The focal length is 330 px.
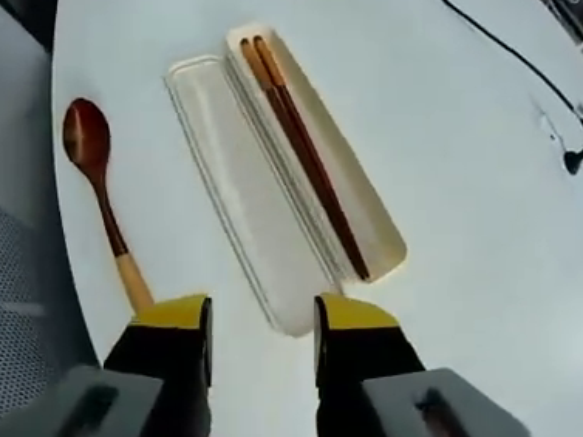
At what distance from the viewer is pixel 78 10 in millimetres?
248

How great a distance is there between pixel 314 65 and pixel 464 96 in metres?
0.19

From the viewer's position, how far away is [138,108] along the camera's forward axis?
23.6cm

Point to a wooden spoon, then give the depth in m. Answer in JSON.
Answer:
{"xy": [101, 196], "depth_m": 0.205}

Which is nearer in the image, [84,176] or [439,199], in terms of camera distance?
[84,176]

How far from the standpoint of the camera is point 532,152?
34.1 cm

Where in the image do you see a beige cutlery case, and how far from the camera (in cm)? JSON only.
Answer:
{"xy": [371, 224], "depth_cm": 24.0}

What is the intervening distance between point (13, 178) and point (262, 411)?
0.25 m

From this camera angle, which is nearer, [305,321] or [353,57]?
[305,321]

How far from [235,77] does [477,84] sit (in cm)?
30.8

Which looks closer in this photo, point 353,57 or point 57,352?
point 57,352

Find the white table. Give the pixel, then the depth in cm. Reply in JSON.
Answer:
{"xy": [473, 271], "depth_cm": 26.7}

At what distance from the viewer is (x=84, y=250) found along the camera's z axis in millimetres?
198

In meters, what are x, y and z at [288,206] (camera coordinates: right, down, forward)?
(-0.002, -0.009, 0.243)

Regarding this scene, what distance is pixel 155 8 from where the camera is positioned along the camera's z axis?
0.27 meters

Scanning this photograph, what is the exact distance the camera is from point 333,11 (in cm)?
32.5

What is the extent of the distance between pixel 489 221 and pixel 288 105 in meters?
0.23

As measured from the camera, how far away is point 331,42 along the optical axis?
0.31 meters

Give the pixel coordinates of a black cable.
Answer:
[503,47]

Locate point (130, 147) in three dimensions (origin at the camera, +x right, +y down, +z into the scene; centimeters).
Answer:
(-12.4, -5.2, 22.6)

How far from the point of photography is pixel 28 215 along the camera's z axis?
195mm
